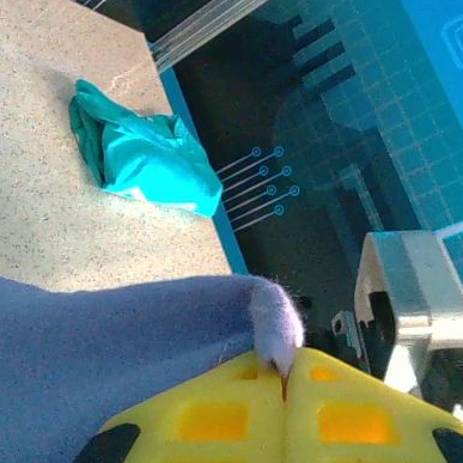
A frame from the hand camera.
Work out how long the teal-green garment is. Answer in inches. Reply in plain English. That's around 9.2 in.
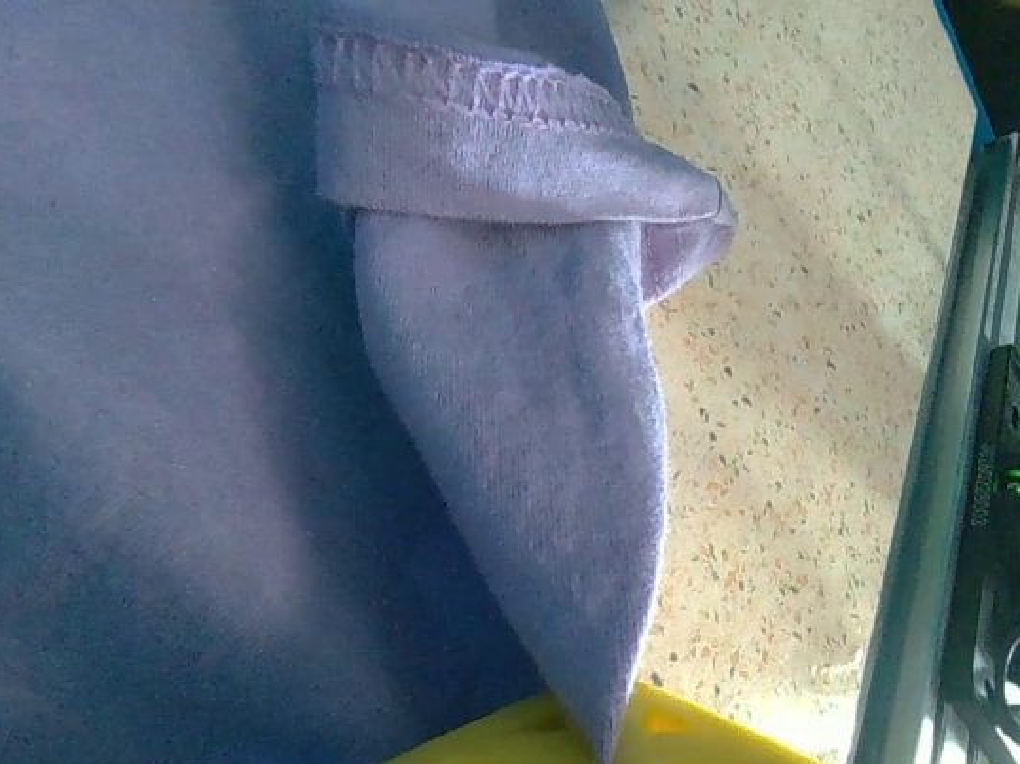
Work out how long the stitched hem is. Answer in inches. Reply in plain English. That's around 1.7 in.
